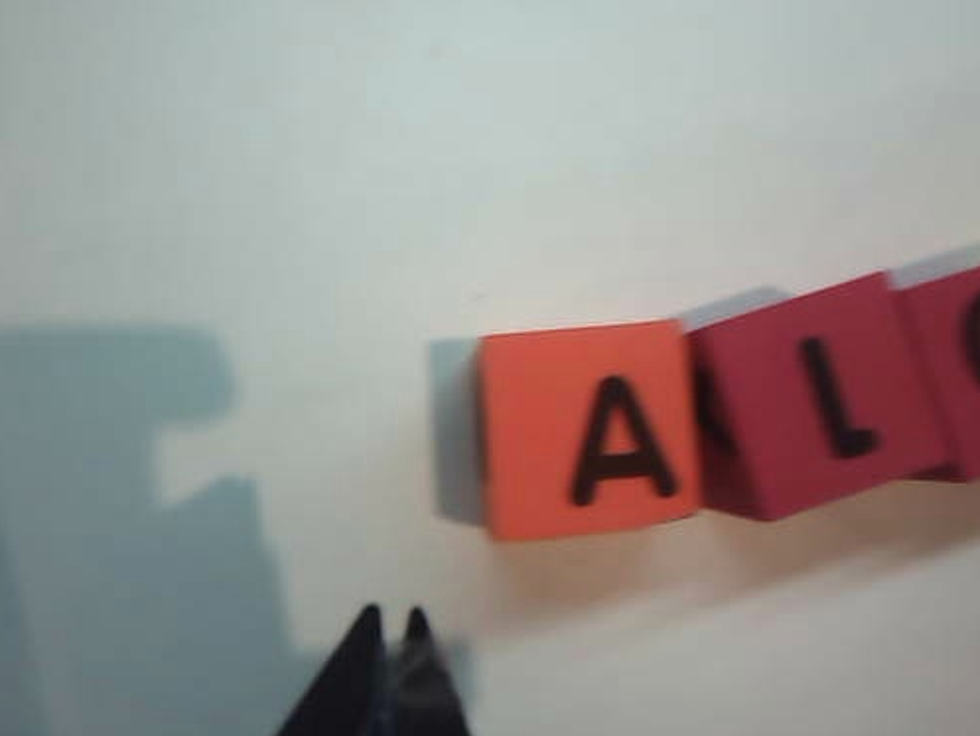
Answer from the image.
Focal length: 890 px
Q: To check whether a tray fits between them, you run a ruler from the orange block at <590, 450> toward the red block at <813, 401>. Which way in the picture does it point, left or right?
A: right
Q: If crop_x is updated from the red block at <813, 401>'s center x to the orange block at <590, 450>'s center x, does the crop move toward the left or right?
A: left
